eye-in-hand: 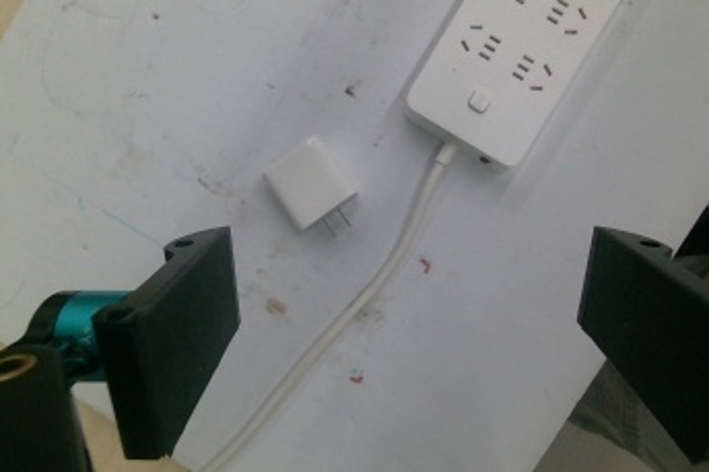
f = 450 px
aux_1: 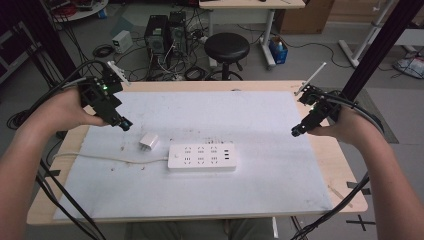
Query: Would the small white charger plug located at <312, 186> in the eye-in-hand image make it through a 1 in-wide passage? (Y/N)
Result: N.
